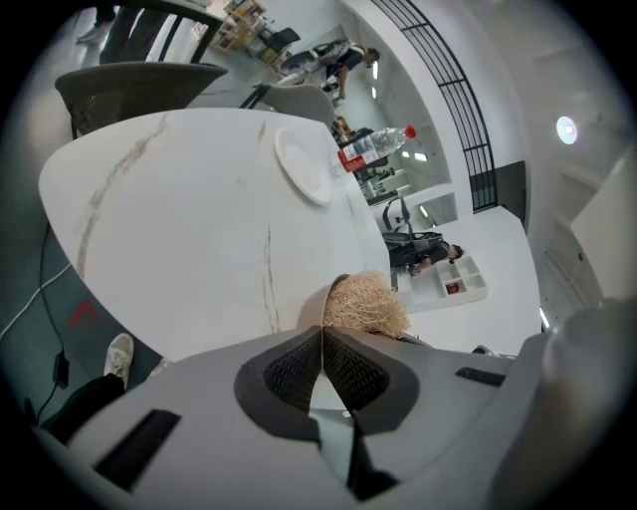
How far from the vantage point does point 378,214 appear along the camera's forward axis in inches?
104.92

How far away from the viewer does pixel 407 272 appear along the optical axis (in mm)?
2059

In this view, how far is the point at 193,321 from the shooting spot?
0.251ft

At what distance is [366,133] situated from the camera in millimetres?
1520

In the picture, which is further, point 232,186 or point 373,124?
point 373,124

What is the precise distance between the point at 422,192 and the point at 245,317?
3.991 metres

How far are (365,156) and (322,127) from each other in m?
0.264

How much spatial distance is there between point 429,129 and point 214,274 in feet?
14.562

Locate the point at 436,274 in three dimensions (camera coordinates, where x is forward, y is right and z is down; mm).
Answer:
(2175, 1977, 369)

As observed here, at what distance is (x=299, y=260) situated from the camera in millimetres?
178

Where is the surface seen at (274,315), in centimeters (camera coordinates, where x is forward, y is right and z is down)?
(13.0, -4.3, 5.8)

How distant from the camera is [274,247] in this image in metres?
0.150

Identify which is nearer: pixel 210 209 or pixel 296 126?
pixel 210 209

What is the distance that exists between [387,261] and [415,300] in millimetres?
1991

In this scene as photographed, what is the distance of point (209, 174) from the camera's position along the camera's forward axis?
0.104 metres

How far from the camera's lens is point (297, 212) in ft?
0.644

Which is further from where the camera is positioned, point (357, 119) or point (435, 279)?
point (357, 119)
